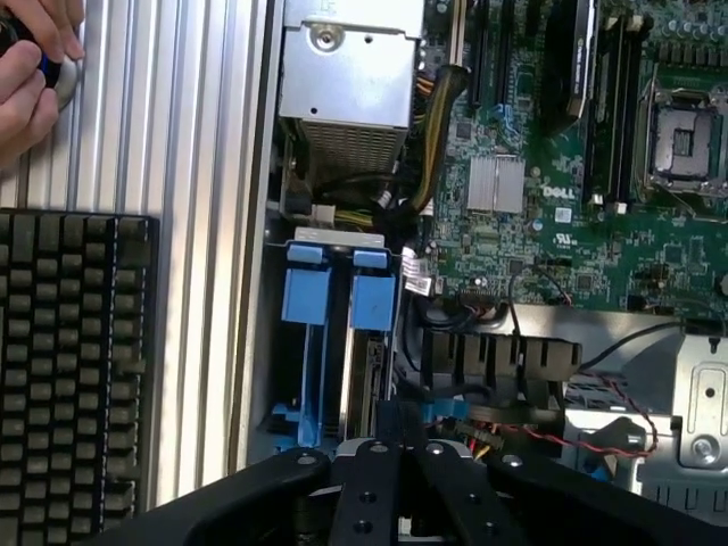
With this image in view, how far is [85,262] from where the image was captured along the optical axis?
344 millimetres

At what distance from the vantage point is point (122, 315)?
1.139ft

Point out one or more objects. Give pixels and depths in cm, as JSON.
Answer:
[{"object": "disk", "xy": [373, 305], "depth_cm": 22.5}]

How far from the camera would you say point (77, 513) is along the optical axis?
13.65 inches

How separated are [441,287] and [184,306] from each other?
8.57 inches

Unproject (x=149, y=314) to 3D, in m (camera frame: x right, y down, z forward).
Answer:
(-0.175, 0.030, 0.364)

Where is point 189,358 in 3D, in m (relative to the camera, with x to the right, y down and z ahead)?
(-0.149, 0.069, 0.383)

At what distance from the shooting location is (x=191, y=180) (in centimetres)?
38.2

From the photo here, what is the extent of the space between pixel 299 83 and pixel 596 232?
0.28 meters

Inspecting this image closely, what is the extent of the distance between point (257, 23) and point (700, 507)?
0.49 m

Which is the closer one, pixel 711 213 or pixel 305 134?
pixel 305 134

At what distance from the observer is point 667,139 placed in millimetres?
366

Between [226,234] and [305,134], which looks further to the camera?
[226,234]

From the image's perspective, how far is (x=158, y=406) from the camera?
38.1 cm

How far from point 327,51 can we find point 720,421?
0.33 metres

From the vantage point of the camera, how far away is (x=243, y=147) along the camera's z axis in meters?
0.38

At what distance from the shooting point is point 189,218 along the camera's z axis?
38.2cm
